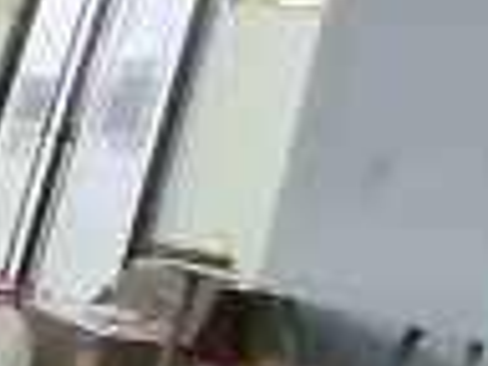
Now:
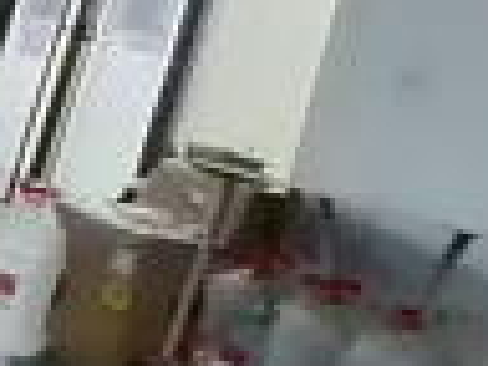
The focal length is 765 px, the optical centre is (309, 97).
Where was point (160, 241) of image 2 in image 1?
[121, 341]
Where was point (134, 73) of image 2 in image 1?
[116, 173]
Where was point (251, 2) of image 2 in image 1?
[225, 100]
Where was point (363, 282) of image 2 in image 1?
out of view
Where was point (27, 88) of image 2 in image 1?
[14, 189]
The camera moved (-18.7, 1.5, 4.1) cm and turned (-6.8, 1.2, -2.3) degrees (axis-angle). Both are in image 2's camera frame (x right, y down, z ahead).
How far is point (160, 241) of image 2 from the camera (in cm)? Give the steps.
Match in image 1: (121, 341)
Lens distortion: too large to triangulate
Depth ~ 221.4 cm
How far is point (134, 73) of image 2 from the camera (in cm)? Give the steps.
Match in image 1: (116, 173)
Lens distortion: small
Without the rotation = (116, 173) rotated by (6.8, -1.2, 2.3) degrees = (99, 74)
Shift in x = 99 - 134 = -35 px
Pixels from centre = 99 - 309 = -210 px
Depth = (focal length * move right - pixels from centre * move ahead) / shift = (765 * (-18.7) - (-210) * 4.1) / (-35) = (-14305.5 - (-861)) / (-35) = -13444.5 / (-35) = 384.1 cm
